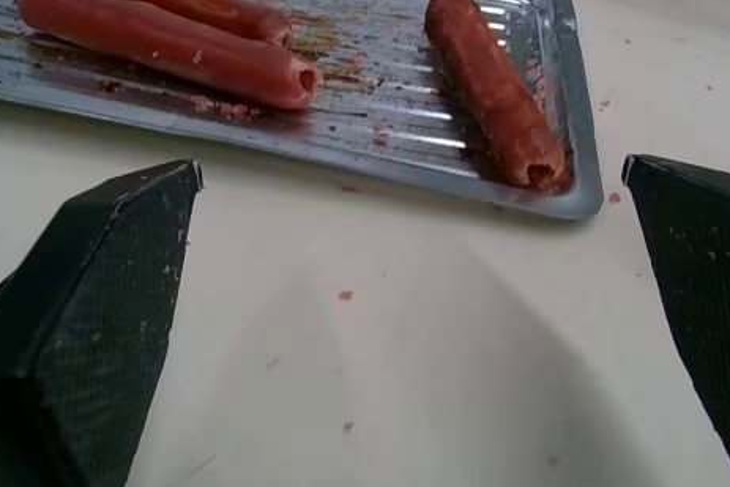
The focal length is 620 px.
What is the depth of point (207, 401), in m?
0.114
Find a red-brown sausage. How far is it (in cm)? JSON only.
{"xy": [524, 144], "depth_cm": 16.3}
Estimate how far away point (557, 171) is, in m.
0.163
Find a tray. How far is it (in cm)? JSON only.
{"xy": [387, 120], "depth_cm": 19.2}
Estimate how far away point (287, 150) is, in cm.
16.0
